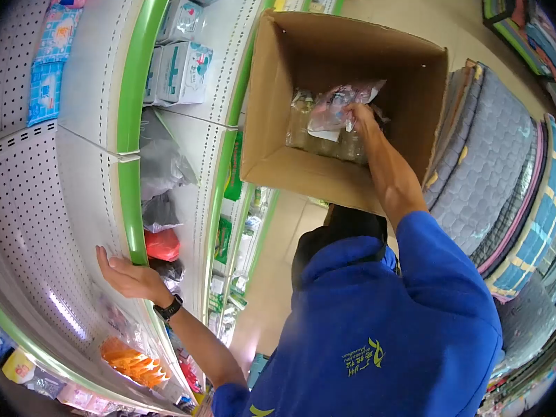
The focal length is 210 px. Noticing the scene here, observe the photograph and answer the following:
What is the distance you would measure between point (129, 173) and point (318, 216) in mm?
1337

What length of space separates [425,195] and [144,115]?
1082 mm

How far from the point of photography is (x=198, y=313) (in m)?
0.94

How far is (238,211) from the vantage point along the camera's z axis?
3.299ft

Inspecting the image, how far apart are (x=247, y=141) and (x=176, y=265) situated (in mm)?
595

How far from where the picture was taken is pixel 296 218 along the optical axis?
5.368 feet

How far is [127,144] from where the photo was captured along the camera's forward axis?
0.22m

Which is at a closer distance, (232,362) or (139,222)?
(139,222)

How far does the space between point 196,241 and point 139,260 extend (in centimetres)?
38.1

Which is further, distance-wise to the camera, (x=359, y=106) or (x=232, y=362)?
(x=359, y=106)

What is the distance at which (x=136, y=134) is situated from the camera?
0.722 ft

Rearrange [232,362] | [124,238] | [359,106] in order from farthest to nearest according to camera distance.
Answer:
1. [359,106]
2. [232,362]
3. [124,238]

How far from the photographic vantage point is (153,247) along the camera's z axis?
651 mm

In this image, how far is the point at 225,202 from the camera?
100.9 cm

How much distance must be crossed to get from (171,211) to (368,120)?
635mm

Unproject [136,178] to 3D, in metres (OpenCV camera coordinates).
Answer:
(-0.201, -0.041, 0.253)

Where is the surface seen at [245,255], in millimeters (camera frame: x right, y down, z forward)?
(-257, 377, 1663)

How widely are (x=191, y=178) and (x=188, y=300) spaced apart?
2.231 ft

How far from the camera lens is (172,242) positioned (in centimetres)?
68.5

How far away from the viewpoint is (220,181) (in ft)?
1.92

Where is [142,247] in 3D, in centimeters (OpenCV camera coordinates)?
(-24.1, 6.9, 32.0)

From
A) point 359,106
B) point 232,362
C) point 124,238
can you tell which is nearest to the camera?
point 124,238
